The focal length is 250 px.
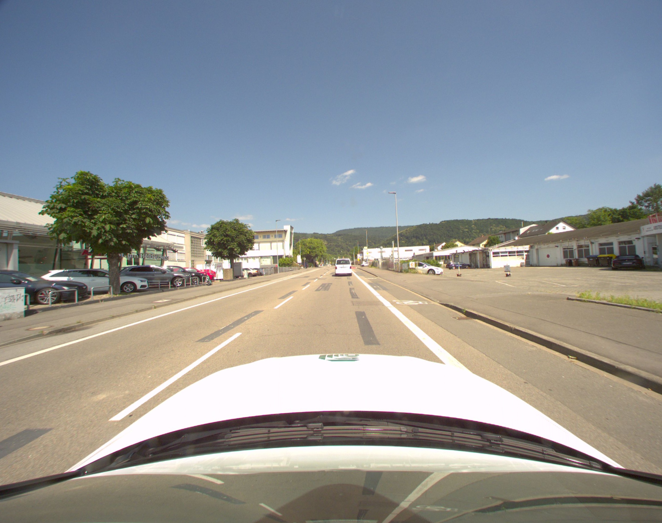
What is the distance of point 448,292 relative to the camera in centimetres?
1094

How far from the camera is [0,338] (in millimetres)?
6373

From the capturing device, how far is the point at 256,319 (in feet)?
22.7

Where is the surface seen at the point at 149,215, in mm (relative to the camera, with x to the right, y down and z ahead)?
(-10213, -2413, 13564)

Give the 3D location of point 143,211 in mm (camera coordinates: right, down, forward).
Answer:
(-10123, -2520, 13054)

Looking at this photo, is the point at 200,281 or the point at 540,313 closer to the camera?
the point at 540,313

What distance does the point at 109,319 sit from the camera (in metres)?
8.73

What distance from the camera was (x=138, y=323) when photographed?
7.28 m

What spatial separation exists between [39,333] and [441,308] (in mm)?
11789

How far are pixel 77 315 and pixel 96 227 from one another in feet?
15.0

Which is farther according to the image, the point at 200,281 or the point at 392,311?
the point at 200,281

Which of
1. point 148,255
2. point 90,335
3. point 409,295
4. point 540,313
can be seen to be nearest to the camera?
point 540,313

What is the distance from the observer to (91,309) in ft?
33.0

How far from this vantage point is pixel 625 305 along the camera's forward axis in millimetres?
5799

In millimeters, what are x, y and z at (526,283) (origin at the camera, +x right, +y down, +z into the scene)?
(10835, 1330, 14070)

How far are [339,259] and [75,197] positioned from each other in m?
20.1

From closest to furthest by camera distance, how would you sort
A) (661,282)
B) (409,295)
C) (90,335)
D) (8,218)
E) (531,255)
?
(90,335) < (409,295) < (661,282) < (8,218) < (531,255)

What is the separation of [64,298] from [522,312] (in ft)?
57.2

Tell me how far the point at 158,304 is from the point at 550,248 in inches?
2051

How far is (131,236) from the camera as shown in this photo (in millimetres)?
13408

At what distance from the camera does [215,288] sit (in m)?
18.3

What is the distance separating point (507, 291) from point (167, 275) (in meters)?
21.0

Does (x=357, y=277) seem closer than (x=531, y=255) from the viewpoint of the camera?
Yes
